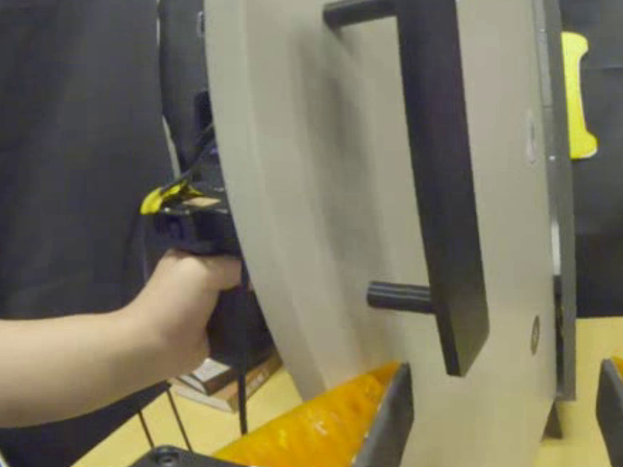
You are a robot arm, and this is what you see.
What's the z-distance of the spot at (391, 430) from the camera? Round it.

About 0.12m

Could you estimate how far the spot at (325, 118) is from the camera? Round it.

About 0.13m

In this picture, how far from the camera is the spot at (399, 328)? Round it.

About 0.17m

